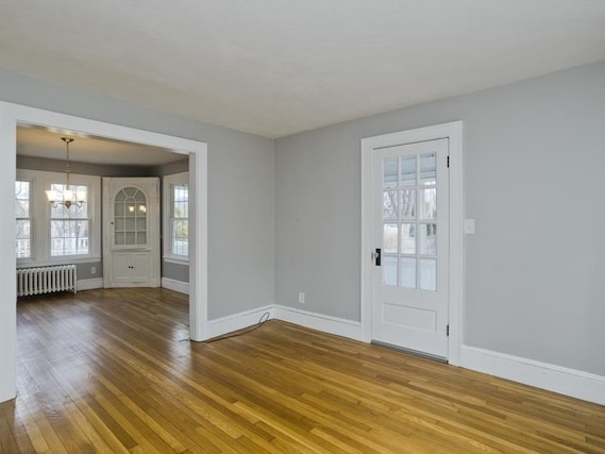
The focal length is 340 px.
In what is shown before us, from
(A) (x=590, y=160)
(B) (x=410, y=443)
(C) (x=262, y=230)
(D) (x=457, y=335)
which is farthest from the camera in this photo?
(C) (x=262, y=230)

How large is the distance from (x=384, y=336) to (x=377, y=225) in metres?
1.23

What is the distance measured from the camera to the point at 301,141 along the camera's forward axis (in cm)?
453

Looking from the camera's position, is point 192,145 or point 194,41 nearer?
point 194,41

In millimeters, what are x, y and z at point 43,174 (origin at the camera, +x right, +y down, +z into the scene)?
(-4947, -993, 6387)

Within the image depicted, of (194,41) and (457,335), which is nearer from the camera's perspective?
(194,41)

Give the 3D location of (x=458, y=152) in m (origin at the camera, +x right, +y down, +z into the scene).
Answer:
(1.49, -0.71, 3.25)

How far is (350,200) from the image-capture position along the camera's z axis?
13.4 ft

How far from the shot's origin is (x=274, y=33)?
2.15 metres

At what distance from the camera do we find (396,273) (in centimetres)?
370

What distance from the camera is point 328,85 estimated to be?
117 inches

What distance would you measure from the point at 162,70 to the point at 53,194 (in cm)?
446

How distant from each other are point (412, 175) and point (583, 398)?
231 cm

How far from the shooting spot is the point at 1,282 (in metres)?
2.56

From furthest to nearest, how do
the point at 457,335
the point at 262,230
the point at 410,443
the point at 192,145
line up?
the point at 262,230 → the point at 192,145 → the point at 457,335 → the point at 410,443

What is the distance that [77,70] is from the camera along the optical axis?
2650mm

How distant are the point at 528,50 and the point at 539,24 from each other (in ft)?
1.13

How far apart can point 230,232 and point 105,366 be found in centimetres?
193

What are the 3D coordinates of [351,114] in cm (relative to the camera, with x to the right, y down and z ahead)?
(55, -127, 381)

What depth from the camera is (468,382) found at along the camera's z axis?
115 inches

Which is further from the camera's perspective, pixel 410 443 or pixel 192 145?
pixel 192 145

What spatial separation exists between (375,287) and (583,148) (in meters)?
2.22

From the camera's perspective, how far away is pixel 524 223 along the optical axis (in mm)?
2932
